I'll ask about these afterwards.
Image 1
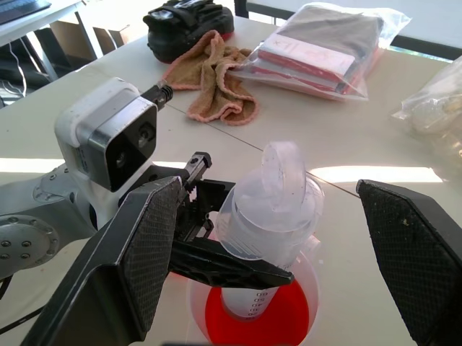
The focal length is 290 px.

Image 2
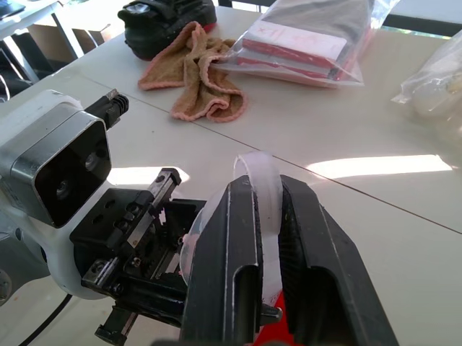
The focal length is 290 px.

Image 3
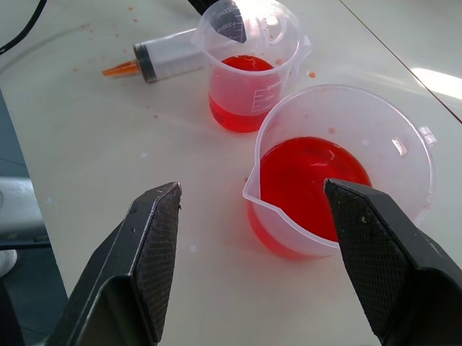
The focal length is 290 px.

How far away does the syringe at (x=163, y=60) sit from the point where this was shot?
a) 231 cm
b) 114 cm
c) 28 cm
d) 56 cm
c)

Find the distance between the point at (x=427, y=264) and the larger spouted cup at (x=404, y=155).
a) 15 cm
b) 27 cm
a)

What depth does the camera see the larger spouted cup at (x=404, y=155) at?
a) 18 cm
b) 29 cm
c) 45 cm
a)

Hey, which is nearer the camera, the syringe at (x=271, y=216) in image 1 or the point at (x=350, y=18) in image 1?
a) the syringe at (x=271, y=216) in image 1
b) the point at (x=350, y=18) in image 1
a)

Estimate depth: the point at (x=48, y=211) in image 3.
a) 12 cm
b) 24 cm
b)

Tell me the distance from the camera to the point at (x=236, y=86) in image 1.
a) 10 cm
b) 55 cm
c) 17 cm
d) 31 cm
b)

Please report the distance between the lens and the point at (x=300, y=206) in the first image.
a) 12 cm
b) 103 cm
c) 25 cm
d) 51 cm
a)

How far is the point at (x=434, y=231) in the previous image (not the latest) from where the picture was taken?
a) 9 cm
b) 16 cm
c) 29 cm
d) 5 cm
c)

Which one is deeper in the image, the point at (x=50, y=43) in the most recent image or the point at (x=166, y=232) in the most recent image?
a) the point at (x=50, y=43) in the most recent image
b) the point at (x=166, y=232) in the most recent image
a)

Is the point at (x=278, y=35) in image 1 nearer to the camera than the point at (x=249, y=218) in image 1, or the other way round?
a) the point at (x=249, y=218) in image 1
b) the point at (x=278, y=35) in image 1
a)

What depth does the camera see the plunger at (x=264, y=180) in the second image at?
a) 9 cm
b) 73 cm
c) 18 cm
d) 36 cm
a)

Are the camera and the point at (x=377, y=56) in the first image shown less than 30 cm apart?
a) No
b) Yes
a)

